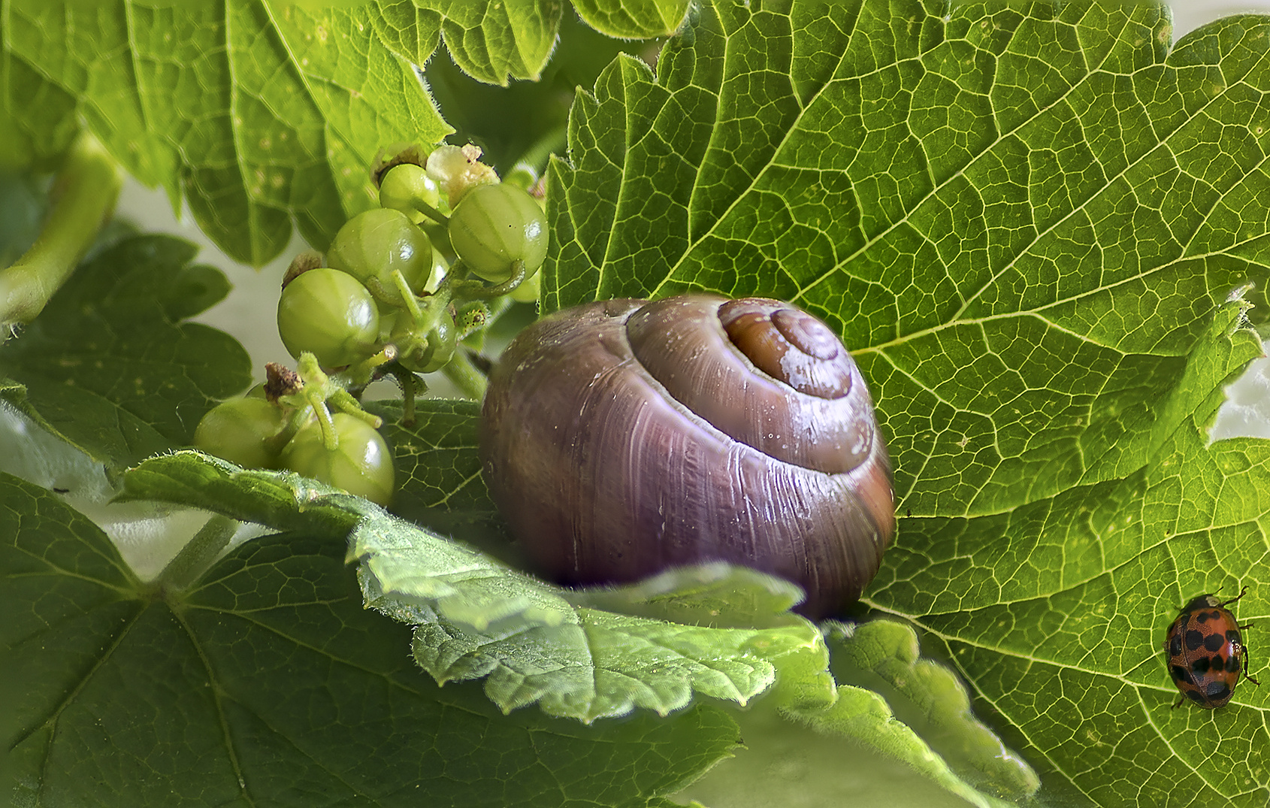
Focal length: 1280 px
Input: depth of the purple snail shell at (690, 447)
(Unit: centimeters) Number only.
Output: 6.8
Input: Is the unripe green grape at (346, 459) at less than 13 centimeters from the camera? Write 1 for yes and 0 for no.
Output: 1
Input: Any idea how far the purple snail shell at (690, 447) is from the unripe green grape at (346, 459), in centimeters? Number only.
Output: 1.9
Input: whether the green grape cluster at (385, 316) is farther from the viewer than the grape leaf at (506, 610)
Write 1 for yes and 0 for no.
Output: 1
